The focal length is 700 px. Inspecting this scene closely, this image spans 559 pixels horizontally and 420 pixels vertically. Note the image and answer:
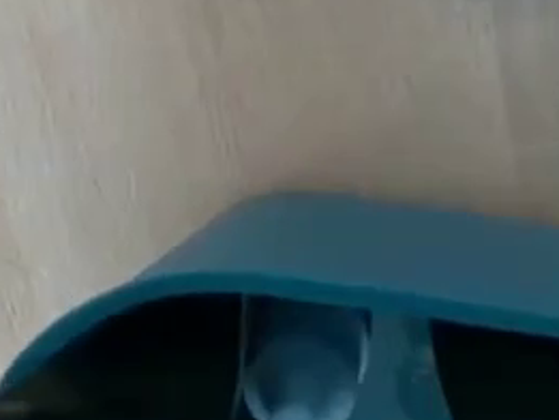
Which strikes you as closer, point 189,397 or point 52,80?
point 189,397

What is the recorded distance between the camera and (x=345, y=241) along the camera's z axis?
9.2cm

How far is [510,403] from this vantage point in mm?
79

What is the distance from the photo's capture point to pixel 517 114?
0.118 meters

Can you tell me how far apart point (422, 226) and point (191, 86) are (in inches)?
1.86

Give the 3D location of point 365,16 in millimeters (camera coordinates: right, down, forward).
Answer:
(14, -33, 115)

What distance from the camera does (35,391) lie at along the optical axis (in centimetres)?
6.2

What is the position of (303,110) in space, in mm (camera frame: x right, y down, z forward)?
(4, -18, 122)

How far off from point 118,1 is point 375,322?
0.073 metres

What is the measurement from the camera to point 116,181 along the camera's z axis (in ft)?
0.425

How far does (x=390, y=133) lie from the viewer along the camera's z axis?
0.121 m

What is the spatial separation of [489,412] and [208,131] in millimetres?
66

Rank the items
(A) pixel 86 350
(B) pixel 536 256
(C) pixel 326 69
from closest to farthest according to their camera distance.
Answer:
1. (A) pixel 86 350
2. (B) pixel 536 256
3. (C) pixel 326 69

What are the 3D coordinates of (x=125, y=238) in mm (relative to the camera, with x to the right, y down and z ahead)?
(-29, 5, 133)

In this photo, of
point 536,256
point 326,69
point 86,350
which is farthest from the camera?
point 326,69

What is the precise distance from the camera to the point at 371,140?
0.400ft

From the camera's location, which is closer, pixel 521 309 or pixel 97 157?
pixel 521 309

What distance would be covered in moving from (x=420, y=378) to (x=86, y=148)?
74 millimetres

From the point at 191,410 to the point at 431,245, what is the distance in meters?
0.040

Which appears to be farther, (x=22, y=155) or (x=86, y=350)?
(x=22, y=155)

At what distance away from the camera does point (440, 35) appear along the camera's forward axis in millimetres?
115

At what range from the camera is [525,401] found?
0.076 metres

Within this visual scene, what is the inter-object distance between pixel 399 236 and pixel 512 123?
3.6cm
